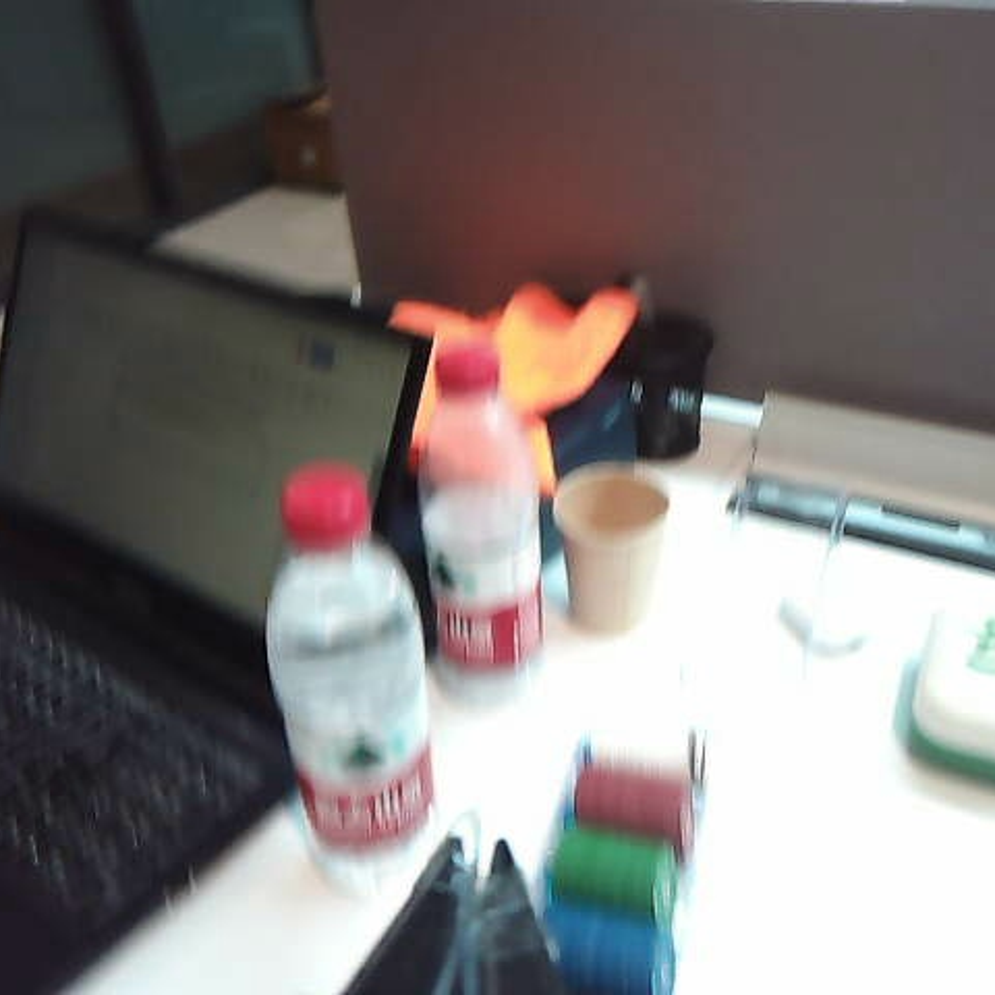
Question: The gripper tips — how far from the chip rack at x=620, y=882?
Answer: about 14.1 in

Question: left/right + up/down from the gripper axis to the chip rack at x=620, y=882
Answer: right 1.3 in, down 10.9 in

